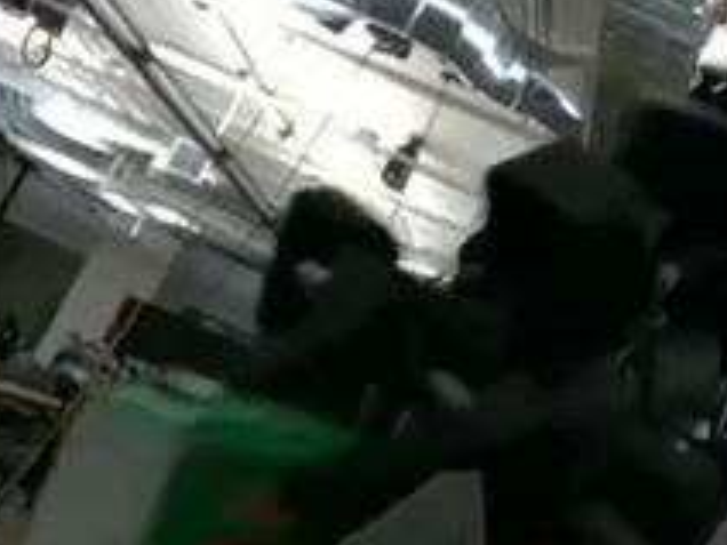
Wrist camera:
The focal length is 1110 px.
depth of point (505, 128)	5.10 m
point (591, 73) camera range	4.02 m
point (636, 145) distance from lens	0.39 m
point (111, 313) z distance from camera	5.54 m
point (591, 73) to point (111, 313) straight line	2.68 m
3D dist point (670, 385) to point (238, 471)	0.18 m
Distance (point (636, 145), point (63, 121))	5.52 m
